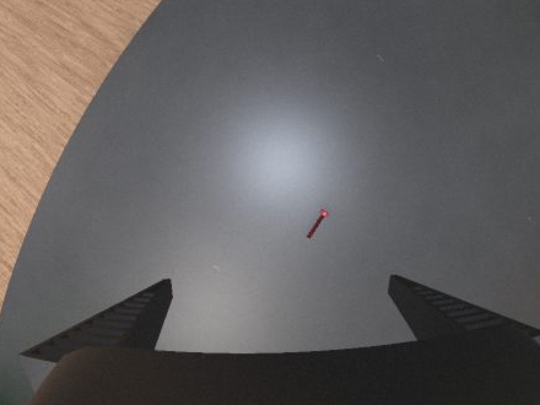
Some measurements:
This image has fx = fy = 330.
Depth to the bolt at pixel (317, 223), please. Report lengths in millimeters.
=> Approximately 276 millimeters.
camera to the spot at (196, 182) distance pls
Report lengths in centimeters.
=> The spot at (196, 182) sits about 27.5 centimeters away.
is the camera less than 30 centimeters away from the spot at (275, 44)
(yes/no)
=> Yes
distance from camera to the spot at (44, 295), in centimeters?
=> The camera is 29.6 centimeters from the spot at (44, 295).
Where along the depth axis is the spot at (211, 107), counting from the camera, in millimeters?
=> 264 millimeters, roughly.
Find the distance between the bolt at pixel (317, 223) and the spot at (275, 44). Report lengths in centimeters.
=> Somewhere around 15.5 centimeters.
